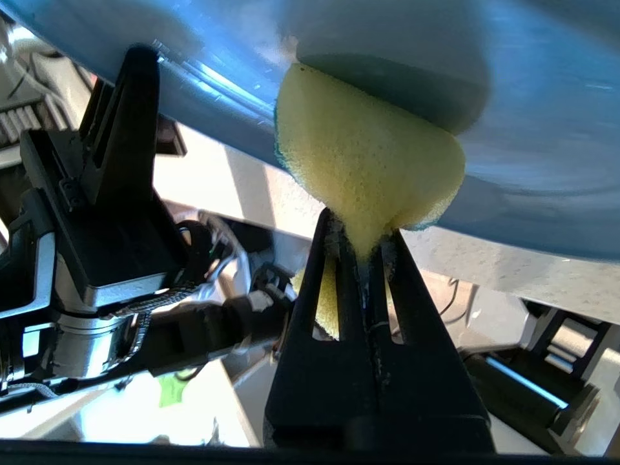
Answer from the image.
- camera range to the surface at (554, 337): 92.6 centimetres.
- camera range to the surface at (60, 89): 112.6 centimetres.
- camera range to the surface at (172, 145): 71.3 centimetres.
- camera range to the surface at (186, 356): 54.5 centimetres.
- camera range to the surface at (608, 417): 108.8 centimetres.
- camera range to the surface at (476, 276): 34.4 centimetres.
